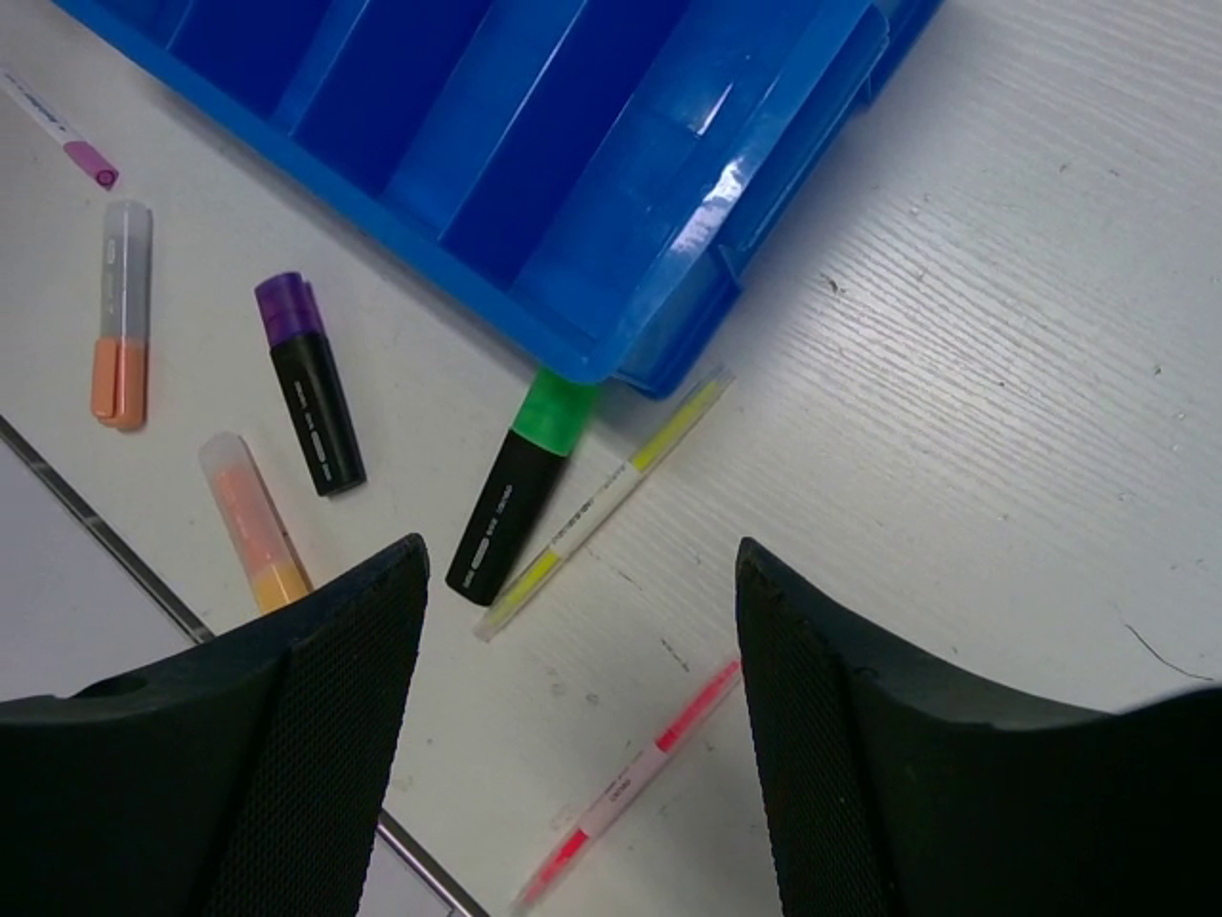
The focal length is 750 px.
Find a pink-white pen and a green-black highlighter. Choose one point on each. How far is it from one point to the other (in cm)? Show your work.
Pink-white pen: pixel (646, 765), depth: about 29.6 cm
Green-black highlighter: pixel (558, 405), depth: about 29.9 cm
Gap across the image: about 14.7 cm
Depth gap = 29.9 - 29.6 = 0.3 cm
Total distance = sqrt(gap across the image^2 + depth gap^2) = sqrt(14.7^2 + 0.3^2) = 14.7 cm
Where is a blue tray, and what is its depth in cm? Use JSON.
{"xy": [583, 163], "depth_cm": 30.3}
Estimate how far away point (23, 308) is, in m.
0.426
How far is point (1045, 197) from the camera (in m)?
0.256
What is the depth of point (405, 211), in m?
0.330
